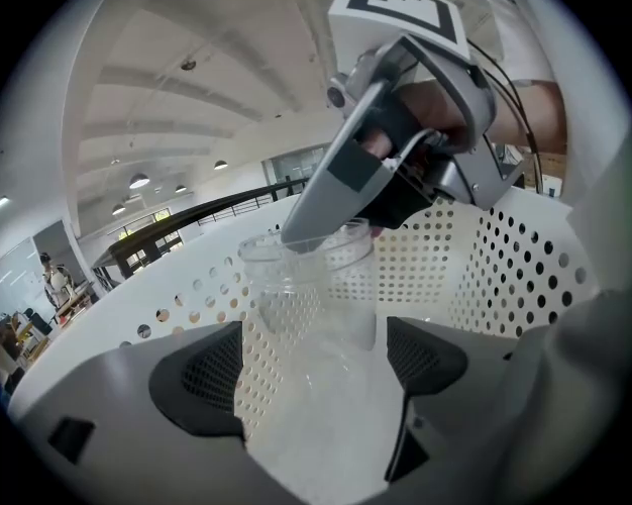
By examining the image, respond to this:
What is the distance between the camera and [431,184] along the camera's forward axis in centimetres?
10.0

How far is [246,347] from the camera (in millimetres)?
130

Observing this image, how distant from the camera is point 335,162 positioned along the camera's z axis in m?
0.083

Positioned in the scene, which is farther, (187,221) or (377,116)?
(187,221)

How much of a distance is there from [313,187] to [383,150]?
53mm

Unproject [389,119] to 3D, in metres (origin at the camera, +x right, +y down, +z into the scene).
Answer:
(0.049, -0.088, 0.075)

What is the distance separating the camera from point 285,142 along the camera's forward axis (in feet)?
15.032

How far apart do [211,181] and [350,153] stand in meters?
7.323

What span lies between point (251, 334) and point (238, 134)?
669.9 cm

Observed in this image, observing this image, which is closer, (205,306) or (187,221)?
(205,306)

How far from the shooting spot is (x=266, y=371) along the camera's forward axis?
0.148 meters

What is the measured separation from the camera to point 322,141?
4.564 m

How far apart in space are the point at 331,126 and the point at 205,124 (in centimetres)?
404.2

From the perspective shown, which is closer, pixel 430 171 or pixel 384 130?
pixel 384 130

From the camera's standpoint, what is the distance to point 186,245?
9.1cm

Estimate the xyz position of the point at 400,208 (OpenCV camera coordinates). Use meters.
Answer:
(0.080, -0.041, 0.130)

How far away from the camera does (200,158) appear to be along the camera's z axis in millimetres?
4658

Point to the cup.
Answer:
(307, 286)
